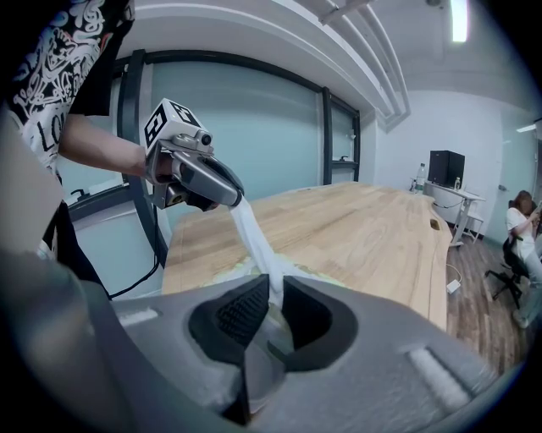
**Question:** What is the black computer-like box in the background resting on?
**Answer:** The black box is on a white table.

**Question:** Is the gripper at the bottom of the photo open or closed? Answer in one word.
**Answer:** Closed

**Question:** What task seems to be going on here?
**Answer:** A white wipe or cloth is being pulled up using two grippers.

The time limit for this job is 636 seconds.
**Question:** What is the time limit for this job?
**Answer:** The time limit is 636 seconds.

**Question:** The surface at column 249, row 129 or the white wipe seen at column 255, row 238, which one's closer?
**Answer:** white wipe seen at column 255, row 238

